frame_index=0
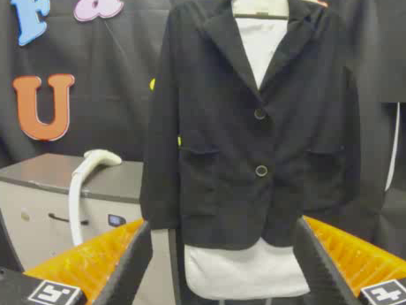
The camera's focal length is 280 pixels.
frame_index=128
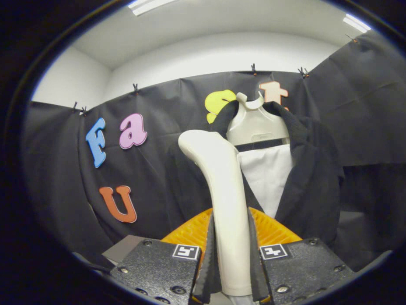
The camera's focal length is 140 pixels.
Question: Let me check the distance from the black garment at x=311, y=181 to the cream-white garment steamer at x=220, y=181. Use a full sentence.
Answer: The distance from the black garment at x=311, y=181 to the cream-white garment steamer at x=220, y=181 is 0.209 meters.

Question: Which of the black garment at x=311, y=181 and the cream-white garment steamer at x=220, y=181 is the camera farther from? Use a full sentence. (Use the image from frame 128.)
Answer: Of the black garment at x=311, y=181 and the cream-white garment steamer at x=220, y=181, the one farther from the camera is the black garment.

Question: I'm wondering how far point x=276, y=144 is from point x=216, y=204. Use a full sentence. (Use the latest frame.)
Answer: The straight-line distance between point x=216, y=204 and point x=276, y=144 is 0.194 meters.

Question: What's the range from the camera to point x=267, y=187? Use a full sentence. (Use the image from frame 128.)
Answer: From the look of it, point x=267, y=187 is 0.227 meters from the camera.

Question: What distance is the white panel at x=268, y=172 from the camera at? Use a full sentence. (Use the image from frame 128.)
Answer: From where the picture was taken, the white panel at x=268, y=172 is about 0.231 meters away.

